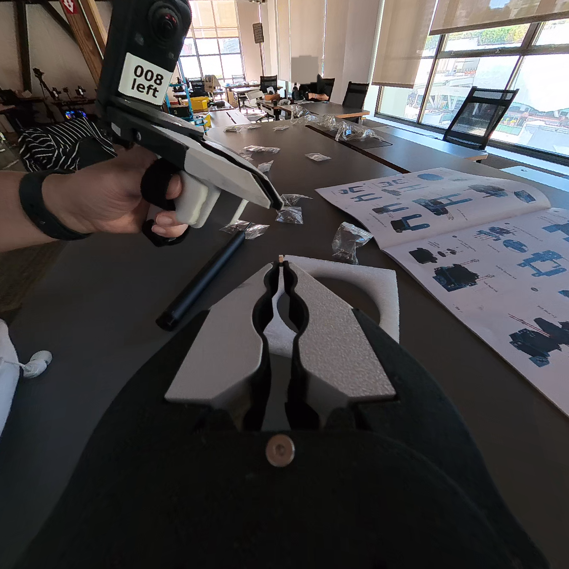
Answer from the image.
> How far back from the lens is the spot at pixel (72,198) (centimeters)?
20
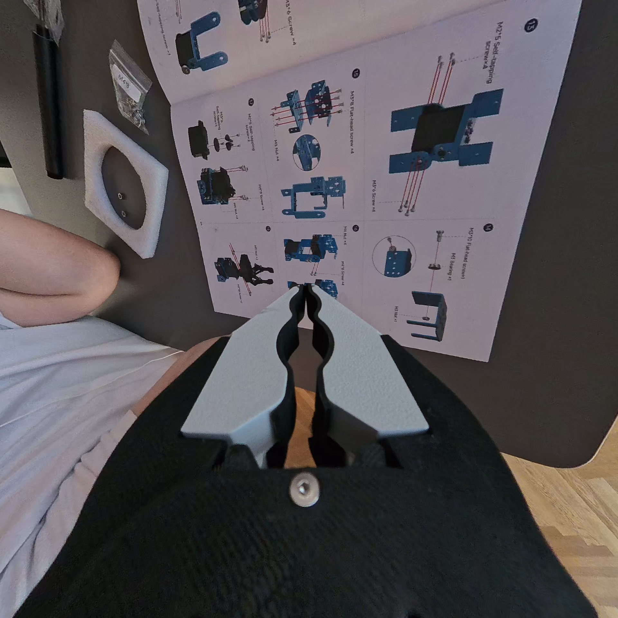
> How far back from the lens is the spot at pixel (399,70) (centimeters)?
16
